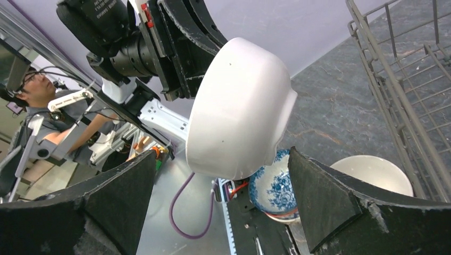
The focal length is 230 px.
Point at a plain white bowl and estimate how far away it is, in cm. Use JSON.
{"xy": [239, 105], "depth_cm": 13.0}
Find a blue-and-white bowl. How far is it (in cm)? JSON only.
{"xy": [271, 186], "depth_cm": 43.0}
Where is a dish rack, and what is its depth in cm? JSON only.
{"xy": [393, 80], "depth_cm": 19.7}
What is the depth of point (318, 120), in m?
0.536
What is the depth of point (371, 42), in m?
0.239
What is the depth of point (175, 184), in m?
0.718
